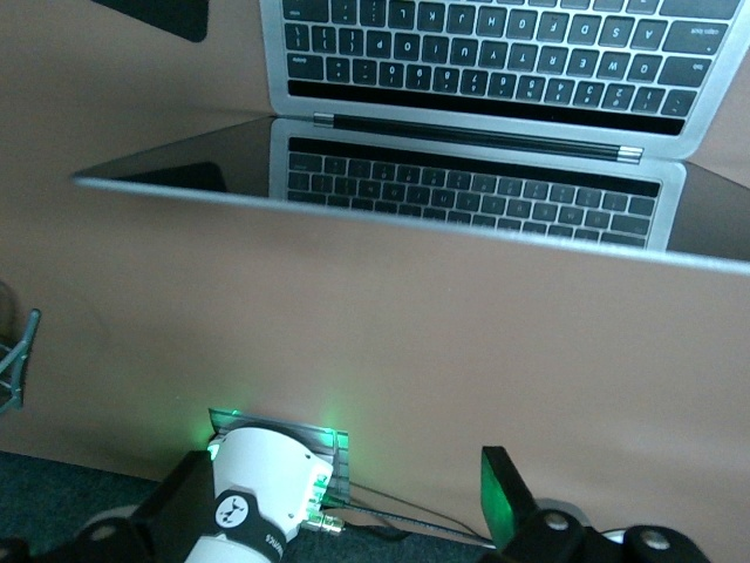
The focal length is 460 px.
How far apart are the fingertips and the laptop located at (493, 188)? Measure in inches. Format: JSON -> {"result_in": 6.6}
